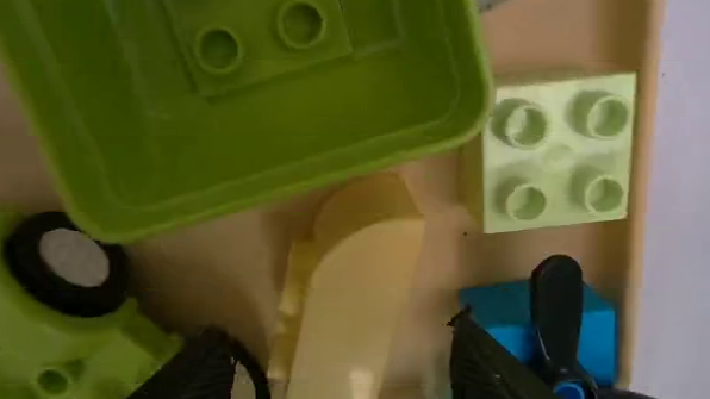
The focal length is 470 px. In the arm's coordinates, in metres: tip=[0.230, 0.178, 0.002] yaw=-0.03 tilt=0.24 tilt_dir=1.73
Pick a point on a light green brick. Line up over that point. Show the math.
Light green brick: at (560, 150)
Spot straight below the gripper: (341, 347)
Gap right in the picture ≈ 0.045 m
Gap up in the picture ≈ 0.038 m
Picture right, in the arm's axes = (cos(yaw), sin(yaw)) = (cos(-0.03), sin(-0.03)) = (1.000, -0.030)
Picture up, in the arm's axes = (-sin(yaw), cos(yaw)) = (0.030, 1.000)
Move = gap right × picture right + gap up × picture up = 0.045 × (1.000, -0.030) + 0.038 × (0.030, 1.000) = (0.046, 0.037) m
Target = tip + move = (0.230, 0.178) + (0.046, 0.037) = (0.276, 0.215) m
Length of the move = √(0.046² + 0.037²) = 0.059 m
Lined up to begin with (within 0.02 m)? 0.059 ≥ 0.02, so no
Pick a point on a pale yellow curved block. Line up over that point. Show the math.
Pale yellow curved block: at (355, 318)
Spot straight below the gripper: (341, 347)
Gap right in the picture ≈ 0.003 m
Gap up in the picture ≈ 0.007 m
Picture right, in the arm's axes = (cos(yaw), sin(yaw)) = (cos(-0.03), sin(-0.03)) = (1.000, -0.030)
Picture up, in the arm's axes = (-sin(yaw), cos(yaw)) = (0.030, 1.000)
Move = gap right × picture right + gap up × picture up = 0.003 × (1.000, -0.030) + 0.007 × (0.030, 1.000) = (0.003, 0.007) m
Target = tip + move = (0.230, 0.178) + (0.003, 0.007) = (0.233, 0.185) m
Length of the move = √(0.003² + 0.007²) = 0.008 m
Lined up to begin with (within 0.02 m)? 0.008 < 0.02, so yes
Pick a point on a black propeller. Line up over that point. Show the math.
Black propeller: at (560, 341)
Spot straight below the gripper: (341, 347)
Gap right in the picture ≈ 0.048 m
Gap up in the picture ≈ -0.004 m
Picture right, in the arm's axes = (cos(yaw), sin(yaw)) = (cos(-0.03), sin(-0.03)) = (1.000, -0.030)
Picture up, in the arm's axes = (-sin(yaw), cos(yaw)) = (0.030, 1.000)
Move = gap right × picture right + gap up × picture up = 0.048 × (1.000, -0.030) + (-0.004) × (0.030, 1.000) = (0.048, -0.005) m
Target = tip + move = (0.230, 0.178) + (0.048, -0.005) = (0.278, 0.173) m
Length of the move = √(0.048² + (-0.005)²) = 0.048 m
Lined up to begin with (within 0.02 m)? 0.048 ≥ 0.02, so no
